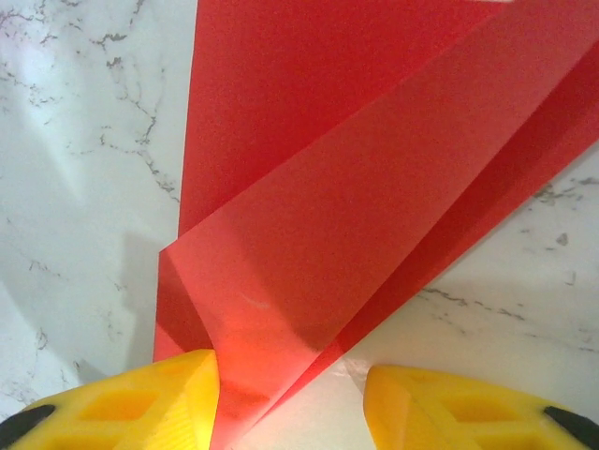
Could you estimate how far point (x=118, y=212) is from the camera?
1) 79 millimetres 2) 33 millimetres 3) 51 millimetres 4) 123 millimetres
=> 4) 123 millimetres
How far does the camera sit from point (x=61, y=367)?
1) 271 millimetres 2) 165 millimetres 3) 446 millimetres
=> 2) 165 millimetres
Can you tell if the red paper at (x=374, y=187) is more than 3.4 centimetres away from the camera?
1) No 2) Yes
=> 2) Yes
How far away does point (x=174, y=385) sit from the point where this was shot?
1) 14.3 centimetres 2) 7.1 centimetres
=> 2) 7.1 centimetres
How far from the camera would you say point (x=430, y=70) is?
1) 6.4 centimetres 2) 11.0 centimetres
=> 1) 6.4 centimetres
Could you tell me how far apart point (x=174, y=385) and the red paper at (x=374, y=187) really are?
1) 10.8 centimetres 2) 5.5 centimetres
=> 2) 5.5 centimetres
